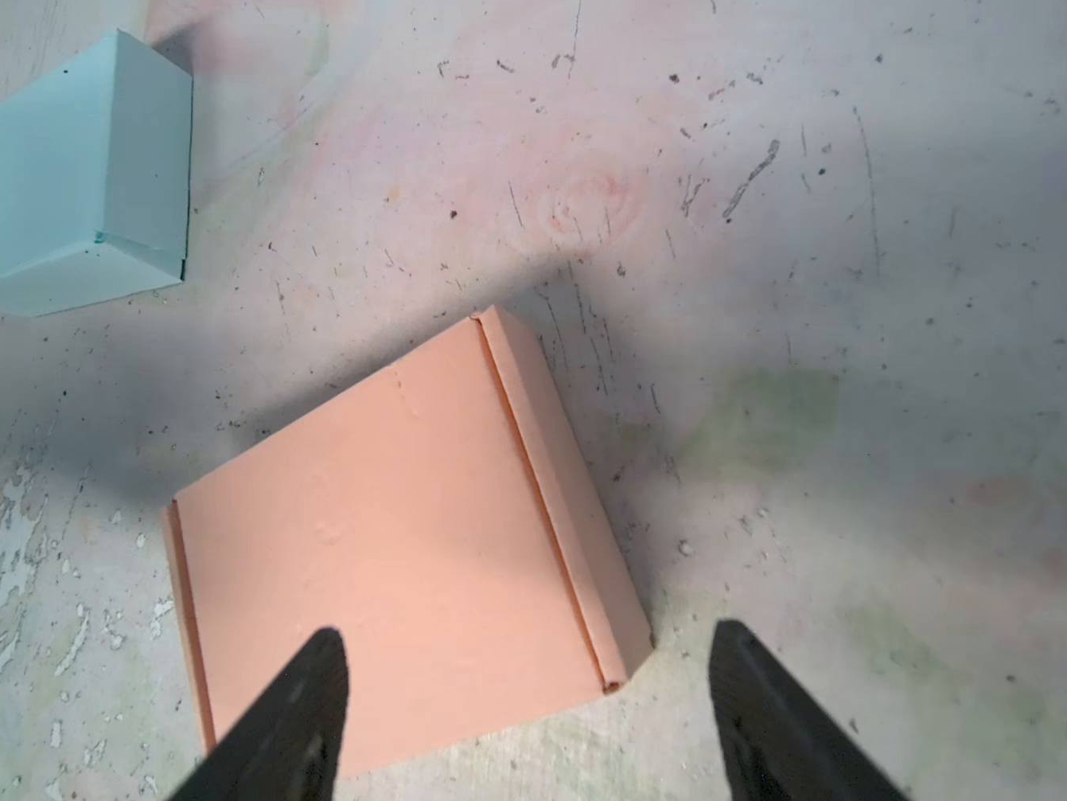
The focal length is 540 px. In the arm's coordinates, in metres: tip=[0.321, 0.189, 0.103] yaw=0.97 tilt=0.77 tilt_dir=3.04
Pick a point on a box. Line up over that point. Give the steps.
Box: pixel (409, 524)
Going straight down, the gripper lands at: (599, 588)
Gap right in the picture ≈ -0.057 m
Gap up in the picture ≈ 0.013 m
Picture right, in the arm's axes = (cos(yaw), sin(yaw)) = (cos(0.97), sin(0.97)) = (0.565, 0.825)
Picture up, in the arm's axes = (-sin(yaw), cos(yaw)) = (-0.825, 0.565)
Move = gap right · picture right + gap up · picture up = -0.057 · (0.565, 0.825) + 0.013 · (-0.825, 0.565) = (-0.043, -0.040) m
Target = tip + move = (0.321, 0.189) + (-0.043, -0.040) = (0.278, 0.149) m
Distance to move = √((-0.043)² + (-0.040)²) = 0.059 m
Lined up before moving (within 0.02 m)? 0.059 ≥ 0.02, so no
